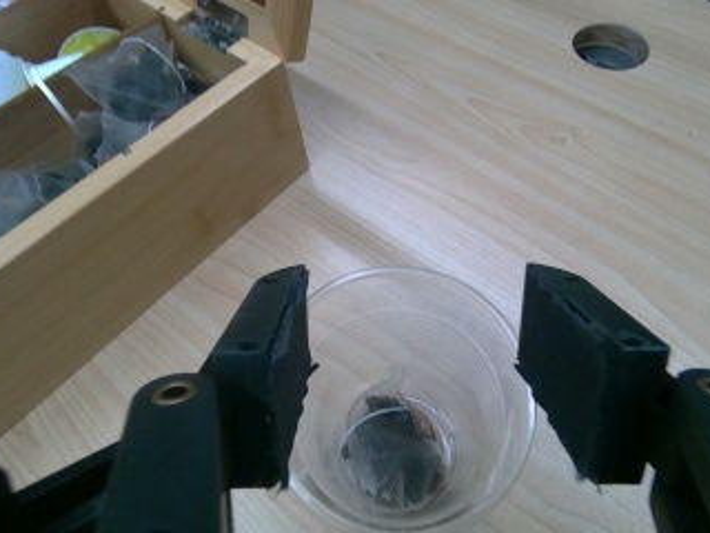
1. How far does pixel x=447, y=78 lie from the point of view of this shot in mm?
313 millimeters
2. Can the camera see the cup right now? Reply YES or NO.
YES
